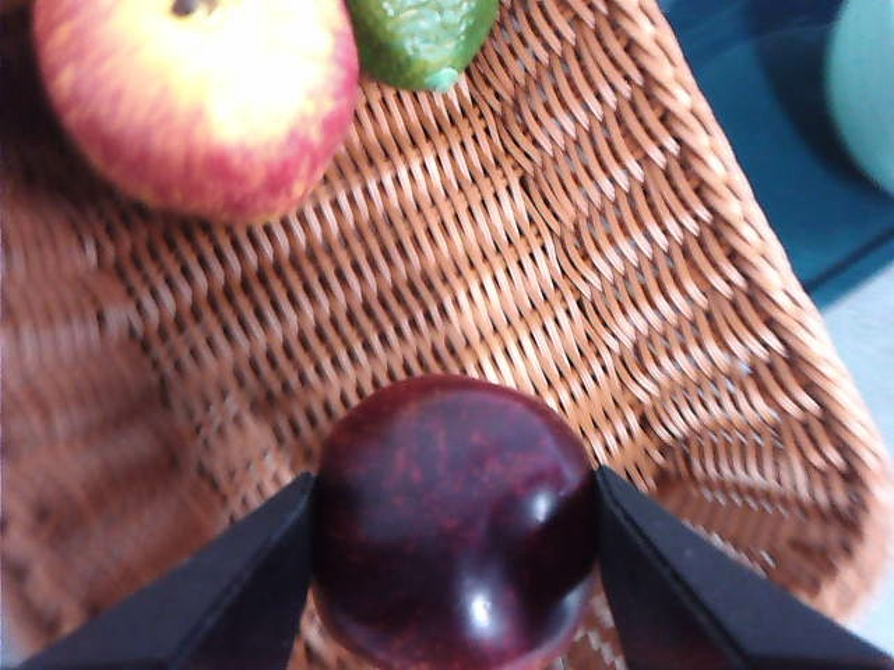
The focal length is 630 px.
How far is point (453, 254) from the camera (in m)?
0.202
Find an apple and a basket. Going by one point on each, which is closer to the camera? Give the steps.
Apple: at (210, 105), depth: about 12.8 cm
Basket: at (545, 229), depth: about 21.1 cm
Depths: 12.8 < 21.1
Closer: apple
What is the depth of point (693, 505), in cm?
20.1
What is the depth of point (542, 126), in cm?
19.8
